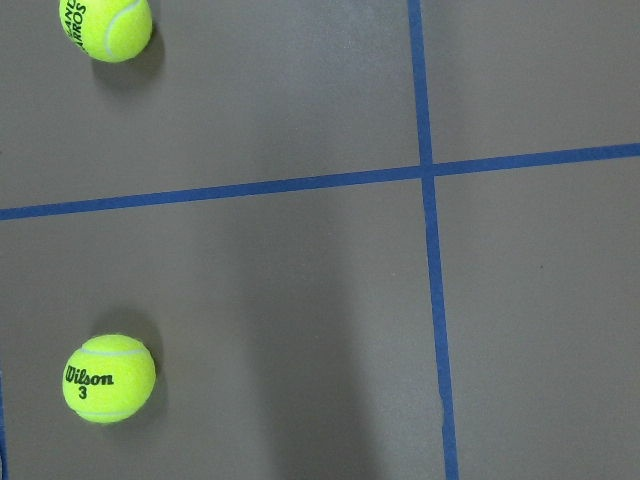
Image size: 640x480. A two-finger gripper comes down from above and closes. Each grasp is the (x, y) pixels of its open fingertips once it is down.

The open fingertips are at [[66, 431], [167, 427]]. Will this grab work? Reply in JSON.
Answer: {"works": false, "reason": "slips"}

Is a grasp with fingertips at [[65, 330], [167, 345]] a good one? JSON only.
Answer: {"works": false, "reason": "slips"}

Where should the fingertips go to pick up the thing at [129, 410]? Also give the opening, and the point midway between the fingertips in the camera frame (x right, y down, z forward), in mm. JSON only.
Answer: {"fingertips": [[89, 325], [138, 426]], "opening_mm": 90, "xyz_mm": [-166, 110, 371]}

